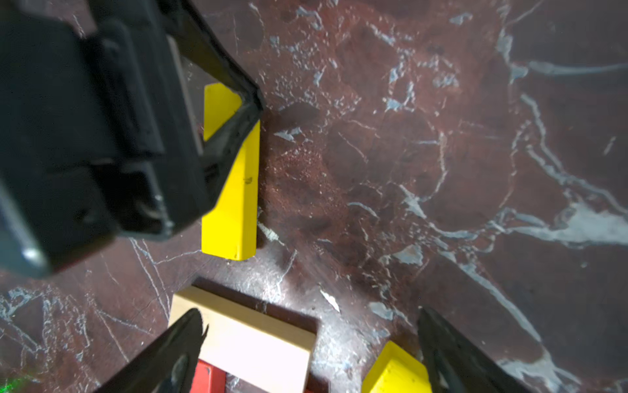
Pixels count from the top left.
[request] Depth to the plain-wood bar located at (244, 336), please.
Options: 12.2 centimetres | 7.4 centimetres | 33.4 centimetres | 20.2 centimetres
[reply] 12.2 centimetres
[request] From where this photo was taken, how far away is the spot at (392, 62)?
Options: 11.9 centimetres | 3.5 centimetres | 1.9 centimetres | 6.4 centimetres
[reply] 11.9 centimetres
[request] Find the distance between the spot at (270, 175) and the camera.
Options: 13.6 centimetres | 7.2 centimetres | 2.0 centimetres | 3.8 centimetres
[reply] 13.6 centimetres
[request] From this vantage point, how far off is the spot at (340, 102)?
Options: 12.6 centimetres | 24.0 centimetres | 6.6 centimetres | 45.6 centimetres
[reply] 12.6 centimetres
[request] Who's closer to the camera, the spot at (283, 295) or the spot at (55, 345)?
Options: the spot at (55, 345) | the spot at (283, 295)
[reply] the spot at (283, 295)
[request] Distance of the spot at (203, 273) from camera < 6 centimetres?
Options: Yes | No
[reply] No
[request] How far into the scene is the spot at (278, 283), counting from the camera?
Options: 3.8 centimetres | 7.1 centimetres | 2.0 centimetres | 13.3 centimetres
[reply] 13.3 centimetres
